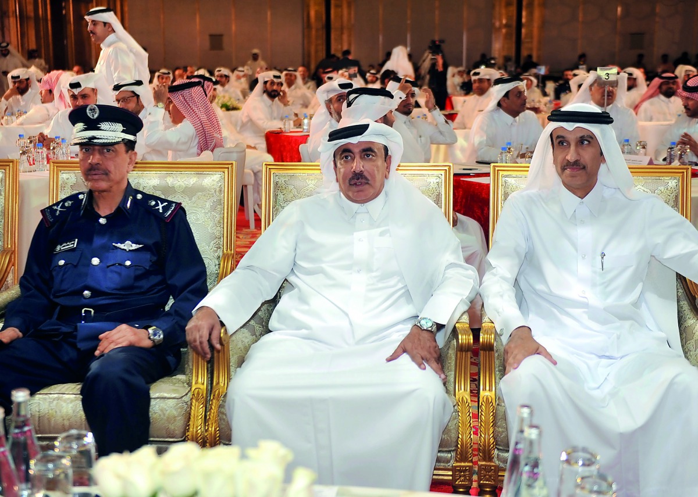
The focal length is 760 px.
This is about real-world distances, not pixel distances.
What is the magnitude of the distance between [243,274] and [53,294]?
2.37 feet

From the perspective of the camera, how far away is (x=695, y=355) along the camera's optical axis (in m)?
2.60

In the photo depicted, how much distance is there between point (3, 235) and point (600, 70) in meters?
4.66

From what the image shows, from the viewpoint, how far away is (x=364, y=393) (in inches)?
95.3

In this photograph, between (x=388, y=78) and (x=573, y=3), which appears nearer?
(x=388, y=78)

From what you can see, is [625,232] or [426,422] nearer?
[426,422]

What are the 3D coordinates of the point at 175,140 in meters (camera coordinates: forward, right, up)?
(5.77, -1.32, 0.82)

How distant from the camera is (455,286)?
271 centimetres

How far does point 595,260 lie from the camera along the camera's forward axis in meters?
2.80

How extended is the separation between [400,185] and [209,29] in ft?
61.8

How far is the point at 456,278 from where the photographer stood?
276cm

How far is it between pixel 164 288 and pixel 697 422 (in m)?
1.89

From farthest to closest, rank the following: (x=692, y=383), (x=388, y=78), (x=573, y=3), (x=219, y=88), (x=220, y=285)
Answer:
1. (x=573, y=3)
2. (x=219, y=88)
3. (x=388, y=78)
4. (x=220, y=285)
5. (x=692, y=383)

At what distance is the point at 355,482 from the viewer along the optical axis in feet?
8.05

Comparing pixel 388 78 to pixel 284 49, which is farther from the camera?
pixel 284 49

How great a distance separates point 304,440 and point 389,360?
0.38m

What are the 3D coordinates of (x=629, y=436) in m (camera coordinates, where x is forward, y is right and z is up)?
(2.32, 0.86, -0.57)

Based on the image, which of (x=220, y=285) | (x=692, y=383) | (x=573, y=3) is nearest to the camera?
(x=692, y=383)

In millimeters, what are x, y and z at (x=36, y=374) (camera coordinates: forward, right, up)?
(2607, -1069, -431)

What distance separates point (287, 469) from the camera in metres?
2.32

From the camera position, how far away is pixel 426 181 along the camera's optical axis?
3293 millimetres

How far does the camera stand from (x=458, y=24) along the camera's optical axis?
65.3 ft

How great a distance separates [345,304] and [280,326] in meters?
0.26
